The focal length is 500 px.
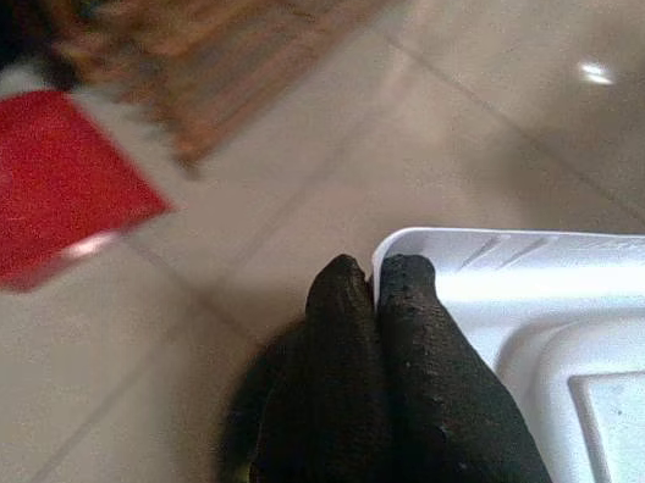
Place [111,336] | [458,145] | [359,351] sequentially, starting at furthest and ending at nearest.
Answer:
[458,145] → [111,336] → [359,351]

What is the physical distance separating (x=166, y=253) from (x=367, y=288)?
609mm

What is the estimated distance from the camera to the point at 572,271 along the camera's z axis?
12.7cm

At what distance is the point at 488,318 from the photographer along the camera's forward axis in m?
0.126

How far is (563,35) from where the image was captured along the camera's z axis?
34.95 inches

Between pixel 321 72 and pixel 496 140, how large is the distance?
31.0 cm

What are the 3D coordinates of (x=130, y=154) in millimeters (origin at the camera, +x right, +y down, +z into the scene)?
(-269, -122, 691)

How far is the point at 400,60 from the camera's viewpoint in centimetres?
83.4

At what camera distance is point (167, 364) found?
1.985ft

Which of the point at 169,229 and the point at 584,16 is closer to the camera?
the point at 169,229

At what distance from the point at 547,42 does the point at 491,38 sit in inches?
4.21

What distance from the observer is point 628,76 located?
89.0 cm

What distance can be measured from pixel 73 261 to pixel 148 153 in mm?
179

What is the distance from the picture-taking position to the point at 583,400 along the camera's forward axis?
0.326 feet

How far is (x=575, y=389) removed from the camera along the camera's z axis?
0.102 m

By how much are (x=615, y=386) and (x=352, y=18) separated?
83.5 centimetres

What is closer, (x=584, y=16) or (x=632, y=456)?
(x=632, y=456)

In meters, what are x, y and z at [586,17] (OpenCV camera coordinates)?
(0.490, -0.416, 0.907)

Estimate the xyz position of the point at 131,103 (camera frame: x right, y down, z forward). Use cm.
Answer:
(-27.5, -19.9, 71.3)

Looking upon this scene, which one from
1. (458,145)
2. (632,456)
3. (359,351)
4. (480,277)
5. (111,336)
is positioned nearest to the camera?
(359,351)

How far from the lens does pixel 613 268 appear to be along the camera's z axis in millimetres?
129

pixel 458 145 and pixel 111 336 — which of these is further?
pixel 458 145

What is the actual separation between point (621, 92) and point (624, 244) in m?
0.922
